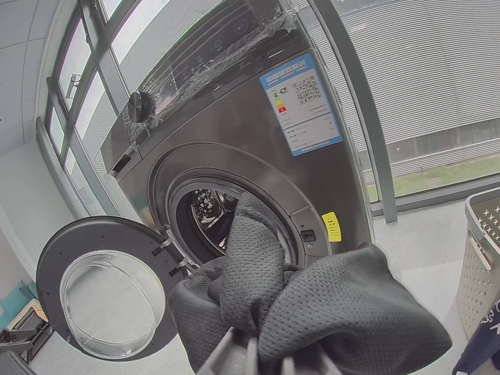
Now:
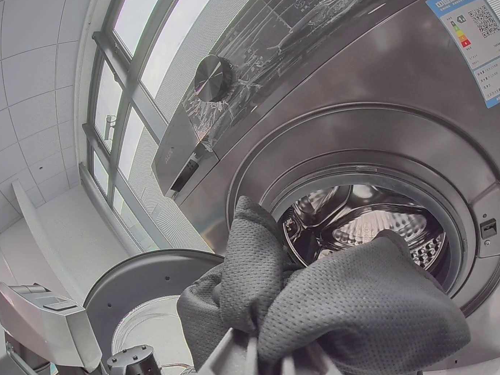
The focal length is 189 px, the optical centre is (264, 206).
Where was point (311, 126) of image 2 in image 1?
[192, 151]
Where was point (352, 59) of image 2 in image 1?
[212, 115]
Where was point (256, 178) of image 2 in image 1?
[164, 176]
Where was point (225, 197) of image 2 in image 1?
[146, 184]
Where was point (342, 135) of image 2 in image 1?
[209, 159]
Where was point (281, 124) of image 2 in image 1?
[175, 145]
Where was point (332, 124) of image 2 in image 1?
[203, 152]
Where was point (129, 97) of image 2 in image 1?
[96, 61]
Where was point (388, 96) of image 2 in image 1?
[231, 141]
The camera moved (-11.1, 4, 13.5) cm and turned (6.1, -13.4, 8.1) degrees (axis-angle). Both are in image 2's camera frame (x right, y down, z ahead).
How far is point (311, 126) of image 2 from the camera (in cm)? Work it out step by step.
In image 1: (192, 151)
Lens distortion: too large to triangulate
Estimated depth ≈ 19.6 cm
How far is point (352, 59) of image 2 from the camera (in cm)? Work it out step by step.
In image 1: (212, 115)
Lens distortion: too large to triangulate
Estimated depth ≈ 13.7 cm
